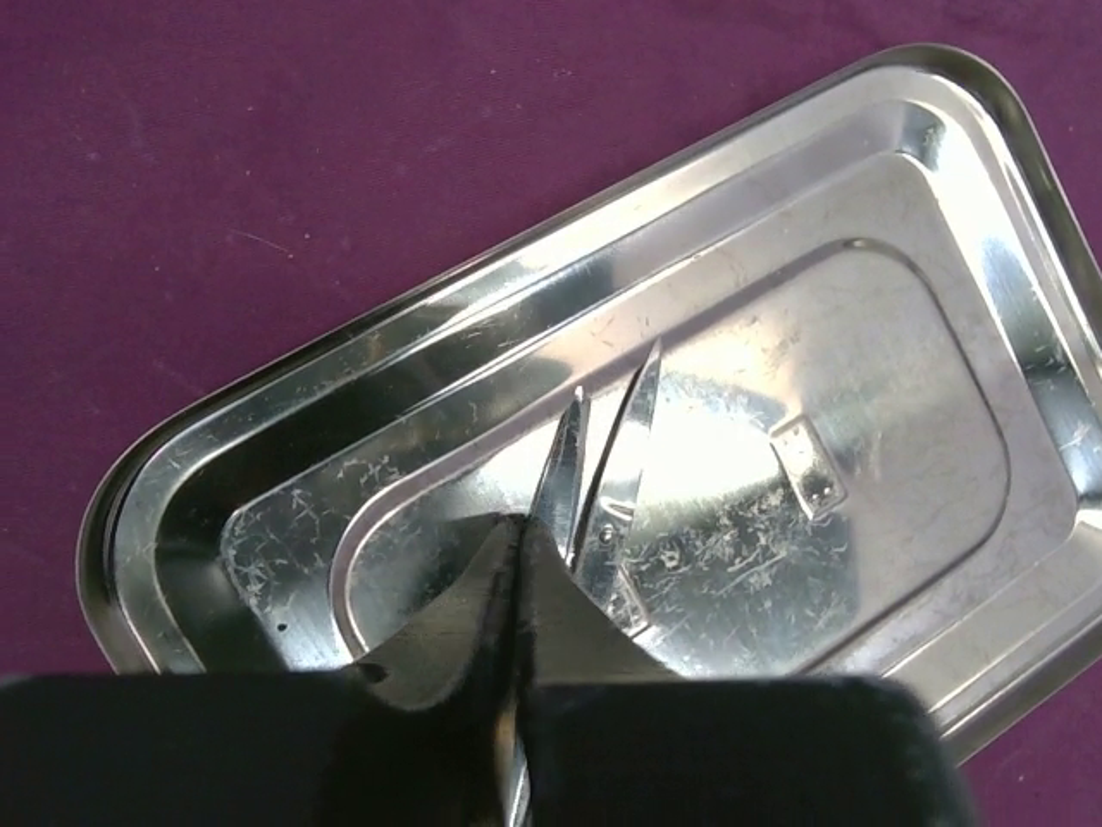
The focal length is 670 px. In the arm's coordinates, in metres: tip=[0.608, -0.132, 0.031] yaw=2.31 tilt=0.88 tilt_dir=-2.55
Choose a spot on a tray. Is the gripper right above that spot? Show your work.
Tray: pixel (858, 271)
Where the gripper would land: (520, 525)
Error right in the picture ≈ 0.085 m
Error up in the picture ≈ 0.063 m
Picture right, in the arm's axes = (cos(yaw), sin(yaw)) = (cos(2.31), sin(2.31)) = (-0.674, 0.739)
Picture up, in the arm's axes = (-sin(yaw), cos(yaw)) = (-0.739, -0.674)
Move = error right * picture right + error up * picture up = 0.085 * (-0.674, 0.739) + 0.063 * (-0.739, -0.674) = (-0.104, 0.020) m
New position = tip + move = (0.608, -0.132) + (-0.104, 0.020) = (0.504, -0.112) m
Length of the move = sqrt((-0.104)^2 + 0.020^2) = 0.106 m
Lined up (within 0.02 m)? 0.106 >= 0.02, so no
